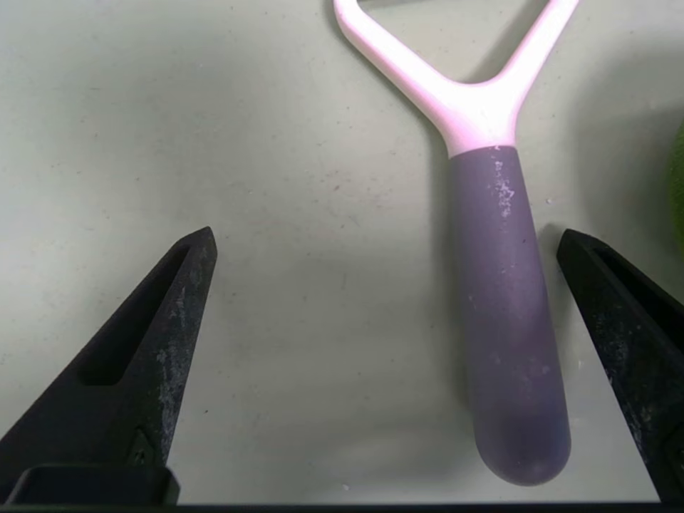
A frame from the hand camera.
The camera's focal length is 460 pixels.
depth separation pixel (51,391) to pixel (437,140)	0.057 metres
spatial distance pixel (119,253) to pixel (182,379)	0.057 metres
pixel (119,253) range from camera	0.137 metres
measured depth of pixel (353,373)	0.132 metres
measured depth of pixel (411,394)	0.131 metres
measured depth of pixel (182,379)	0.098 metres
